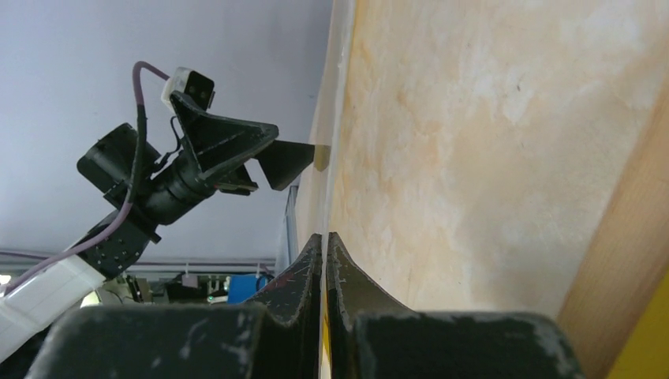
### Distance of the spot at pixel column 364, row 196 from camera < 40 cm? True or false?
true

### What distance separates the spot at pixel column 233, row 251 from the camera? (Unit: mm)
about 826 mm

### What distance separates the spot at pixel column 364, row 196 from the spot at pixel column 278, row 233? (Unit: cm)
about 55.6 cm

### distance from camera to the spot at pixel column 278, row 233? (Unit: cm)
about 80.7 cm

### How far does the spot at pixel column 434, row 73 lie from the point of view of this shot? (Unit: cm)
about 18.4 cm

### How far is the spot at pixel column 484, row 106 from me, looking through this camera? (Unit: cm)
about 14.3 cm

